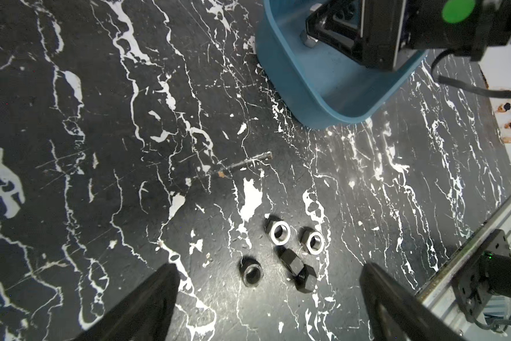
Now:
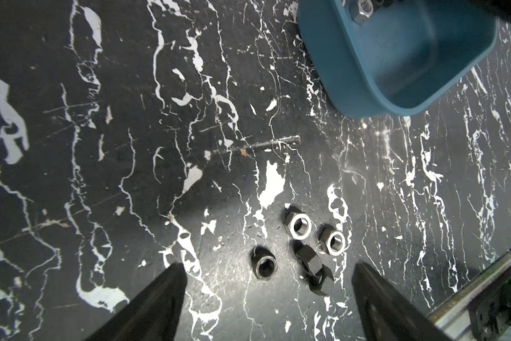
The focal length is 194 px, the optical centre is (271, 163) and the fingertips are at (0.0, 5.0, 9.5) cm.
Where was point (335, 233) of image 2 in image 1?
[313, 234]
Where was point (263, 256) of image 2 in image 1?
[249, 265]
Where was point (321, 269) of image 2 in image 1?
[303, 269]
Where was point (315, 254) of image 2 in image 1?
[295, 256]
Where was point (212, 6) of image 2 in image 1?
[178, 52]
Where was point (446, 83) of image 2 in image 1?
[388, 90]
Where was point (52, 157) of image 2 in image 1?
[47, 206]
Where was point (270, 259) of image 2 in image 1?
[255, 267]
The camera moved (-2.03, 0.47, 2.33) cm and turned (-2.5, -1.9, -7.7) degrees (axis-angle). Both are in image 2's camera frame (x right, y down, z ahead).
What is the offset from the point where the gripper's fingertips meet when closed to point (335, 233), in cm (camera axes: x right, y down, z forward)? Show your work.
Match in image 1: (313, 234)
Lens distortion: small
Corrected for the turn = (313, 234) rotated by (2.5, 1.9, 7.7) degrees = (310, 230)
Disparity in x = 310 - 335 = -25 px
Pixels from centre = 310 - 271 = 39 px
Depth = (focal length * move right - pixels from centre * move ahead) / disparity = (194 * (-2.03) - 39 * 2.33) / (-25) = (-393.82 - 90.87) / (-25) = -484.69 / (-25) = 19.4 cm
Right of the camera ≈ 6.4 cm
Down from the camera ≈ 6.5 cm
From the fingertips = (right, down, depth) - fingertips = (6.4, 6.5, 19.4) - (0.0, 5.0, 9.5) = (6.4, 1.5, 9.9) cm
Is that point where the fingertips would close? no
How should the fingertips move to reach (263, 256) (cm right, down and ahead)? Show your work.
Match in image 1: (249, 265)
Lens distortion: small
Corrected for the turn = (249, 265) rotated by (2.5, 1.9, 7.7) degrees = (243, 251)
Disparity in x = 243 - 263 = -20 px
Pixels from centre = 243 - 271 = -28 px
Depth = (focal length * move right - pixels from centre * move ahead) / disparity = (194 * (-2.03) - (-28) * 2.33) / (-20) = (-393.82 - (-65.24)) / (-20) = -328.58 / (-20) = 16.4 cm
Right of the camera ≈ -0.7 cm
Down from the camera ≈ 7.3 cm
From the fingertips = (right, down, depth) - fingertips = (-0.7, 7.3, 16.4) - (0.0, 5.0, 9.5) = (-0.7, 2.3, 6.9) cm
Is that point where the fingertips would close? no
